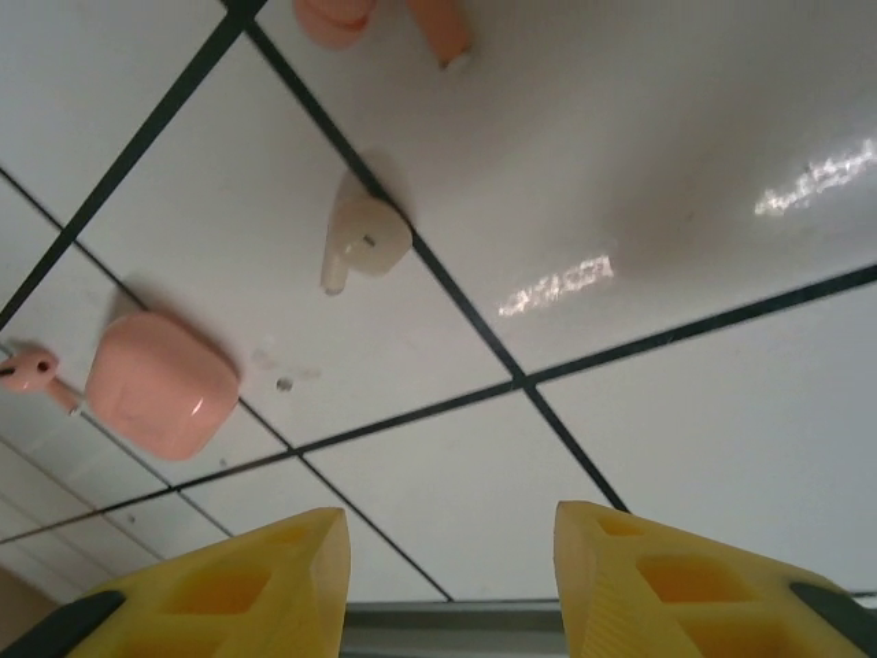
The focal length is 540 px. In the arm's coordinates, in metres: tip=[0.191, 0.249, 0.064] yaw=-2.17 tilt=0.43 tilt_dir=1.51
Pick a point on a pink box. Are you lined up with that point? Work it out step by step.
Pink box: at (158, 384)
Spot straight below the gripper: (525, 350)
Error right in the image ~ -0.104 m
Error up in the image ~ -0.026 m
Image right, in the arm's axes = (cos(yaw), sin(yaw)) = (cos(-2.17), sin(-2.17)) = (-0.564, -0.826)
Image up, in the arm's axes = (-sin(yaw), cos(yaw)) = (0.826, -0.564)
Move = error right * image right + error up * image up = -0.104 * (-0.564, -0.826) + (-0.026) * (0.826, -0.564) = (0.037, 0.101) m
Goal = tip + move = (0.191, 0.249) + (0.037, 0.101) = (0.228, 0.350) m
Length of the move = sqrt(0.037**2 + 0.101**2) = 0.108 m
Lined up (within 0.02 m)? 0.108 >= 0.02, so no
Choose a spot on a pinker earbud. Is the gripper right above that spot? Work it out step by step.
Pinker earbud: at (34, 370)
Spot straight below the gripper: (525, 350)
Error right in the image ~ -0.186 m
Error up in the image ~ -0.052 m
Image right, in the arm's axes = (cos(yaw), sin(yaw)) = (cos(-2.17), sin(-2.17)) = (-0.564, -0.826)
Image up, in the arm's axes = (-sin(yaw), cos(yaw)) = (0.826, -0.564)
Move = error right * image right + error up * image up = -0.186 * (-0.564, -0.826) + (-0.052) * (0.826, -0.564) = (0.062, 0.183) m
Goal = tip + move = (0.191, 0.249) + (0.062, 0.183) = (0.253, 0.432) m
Length of the move = sqrt(0.062**2 + 0.183**2) = 0.193 m
Lined up (within 0.02 m)? 0.193 >= 0.02, so no
